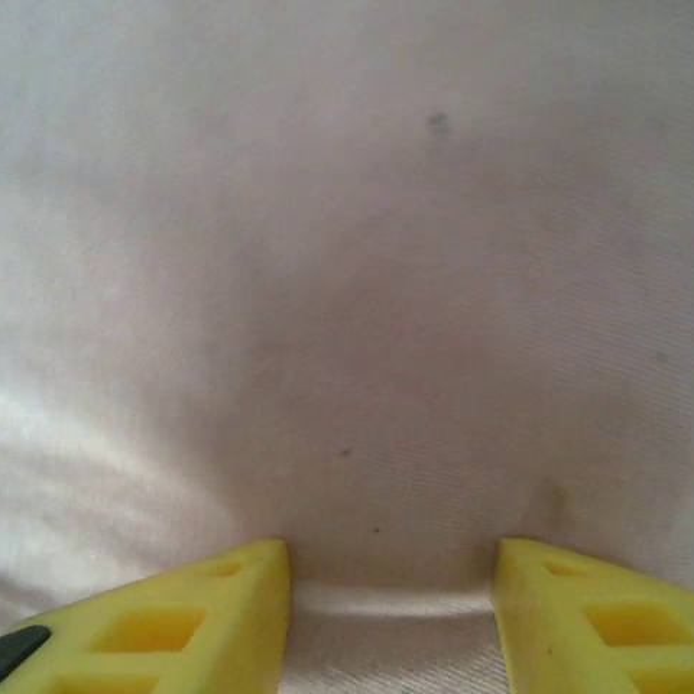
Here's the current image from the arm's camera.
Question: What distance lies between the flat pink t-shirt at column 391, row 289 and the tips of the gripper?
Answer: 2 in

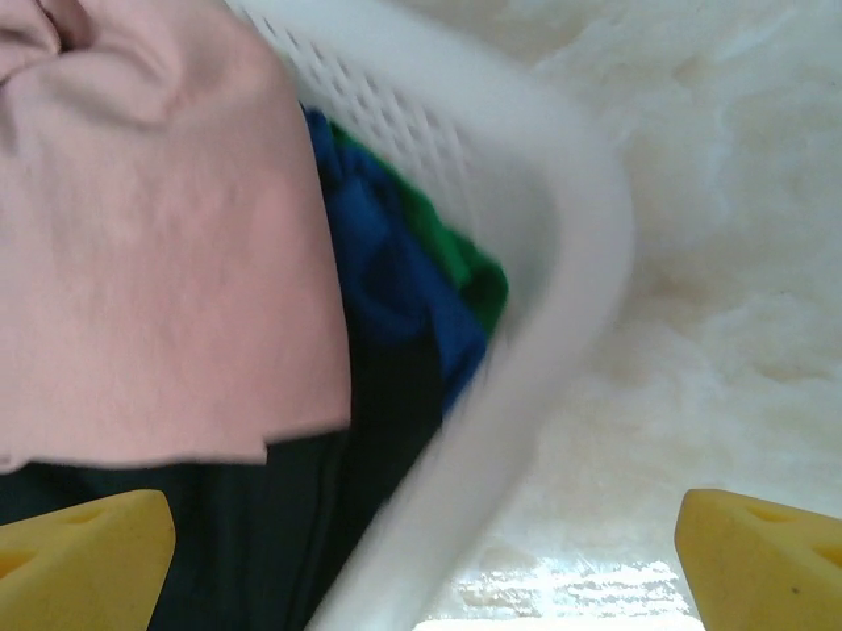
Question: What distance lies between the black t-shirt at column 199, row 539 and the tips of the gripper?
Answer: 4 in

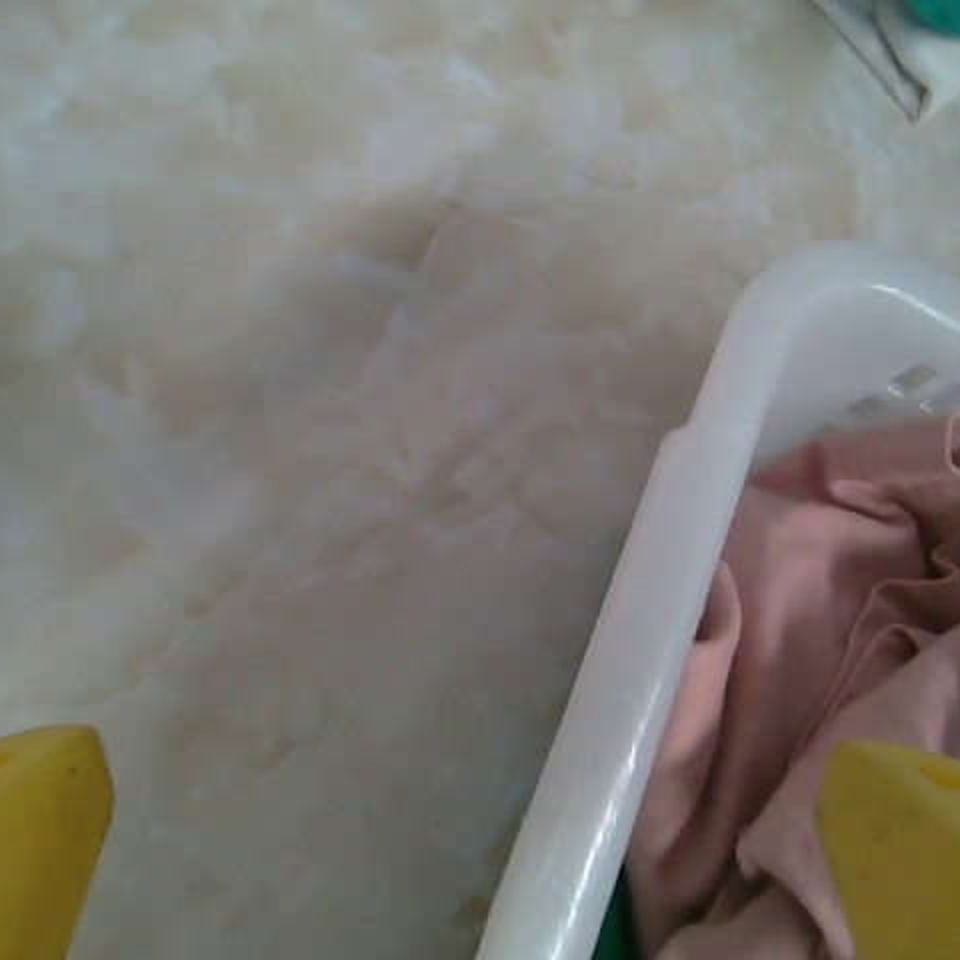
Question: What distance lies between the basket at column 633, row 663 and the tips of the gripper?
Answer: 2 in

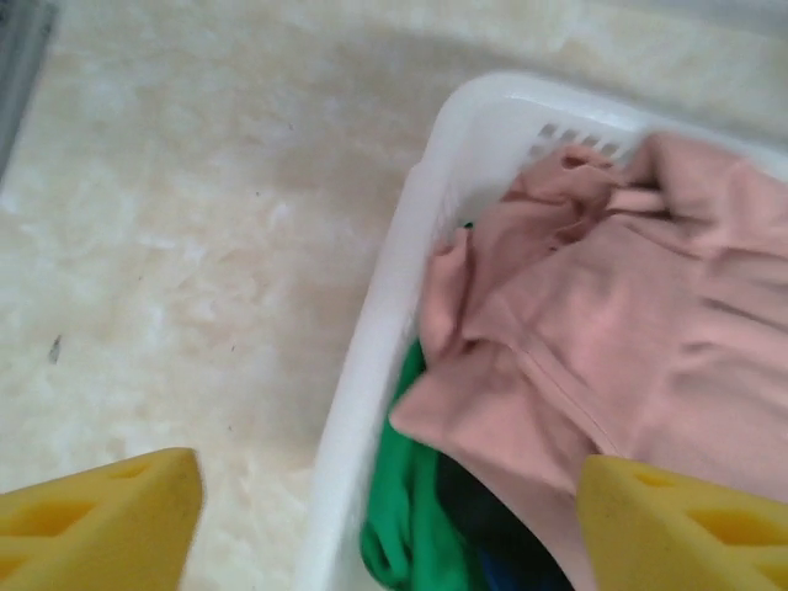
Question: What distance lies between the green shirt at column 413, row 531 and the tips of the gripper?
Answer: 5 in

